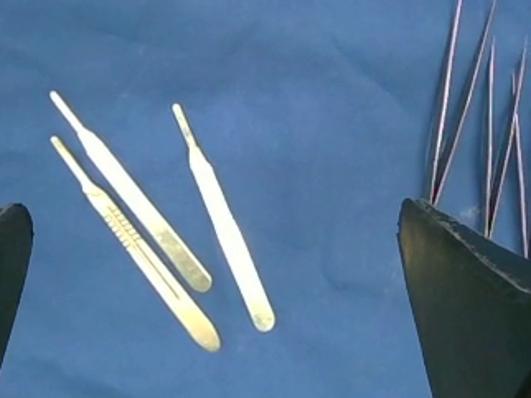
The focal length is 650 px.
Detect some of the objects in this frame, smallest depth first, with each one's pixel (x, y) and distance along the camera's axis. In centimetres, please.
silver scalpel handle: [190, 268], 32.6 cm
silver scalpel handle: [238, 256], 32.7 cm
silver scalpel handle: [190, 316], 33.0 cm

